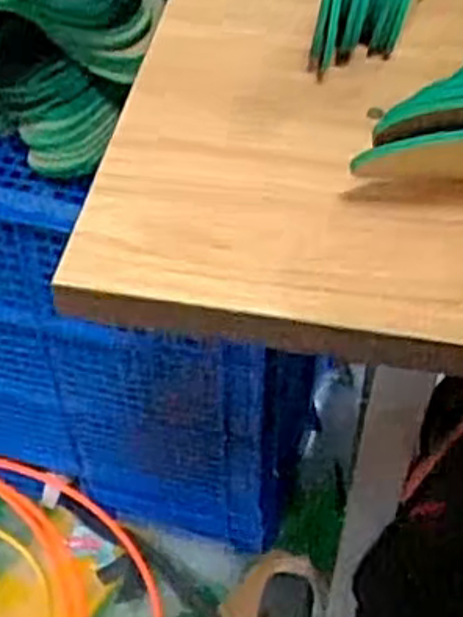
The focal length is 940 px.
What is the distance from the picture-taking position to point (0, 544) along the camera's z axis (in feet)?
4.012

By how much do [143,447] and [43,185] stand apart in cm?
40.1

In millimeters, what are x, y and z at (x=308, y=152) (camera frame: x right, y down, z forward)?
(44, -87, 553)

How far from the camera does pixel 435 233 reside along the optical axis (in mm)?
504

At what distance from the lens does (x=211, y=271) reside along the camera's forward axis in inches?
19.40

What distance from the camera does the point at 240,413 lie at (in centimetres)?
109.9

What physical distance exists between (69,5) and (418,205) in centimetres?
36.7

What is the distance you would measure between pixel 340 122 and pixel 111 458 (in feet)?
2.307

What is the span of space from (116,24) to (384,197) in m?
0.348

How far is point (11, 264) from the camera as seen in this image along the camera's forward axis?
915 mm

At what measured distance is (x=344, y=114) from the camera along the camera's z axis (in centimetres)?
57.9

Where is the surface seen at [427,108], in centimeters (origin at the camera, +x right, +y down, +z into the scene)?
(9.2, -9.3, 46.3)

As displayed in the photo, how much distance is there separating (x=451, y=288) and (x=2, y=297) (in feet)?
1.951

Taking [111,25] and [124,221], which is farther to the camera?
[111,25]

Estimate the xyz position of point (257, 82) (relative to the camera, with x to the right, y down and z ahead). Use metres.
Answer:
(0.015, -0.136, 0.593)

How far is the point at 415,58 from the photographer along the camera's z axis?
603mm

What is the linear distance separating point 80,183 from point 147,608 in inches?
22.52

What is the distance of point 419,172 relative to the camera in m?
0.528

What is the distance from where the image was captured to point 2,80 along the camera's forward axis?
85.8 cm
